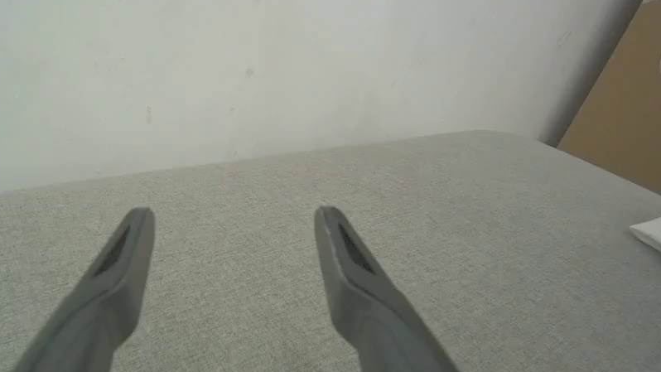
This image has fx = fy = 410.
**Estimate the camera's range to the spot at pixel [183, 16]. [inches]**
approximately 15.6 inches

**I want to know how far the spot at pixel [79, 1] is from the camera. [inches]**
approximately 12.7 inches

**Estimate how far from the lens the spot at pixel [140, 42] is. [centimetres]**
approximately 38.0 centimetres

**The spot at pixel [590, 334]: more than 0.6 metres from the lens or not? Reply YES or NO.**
NO

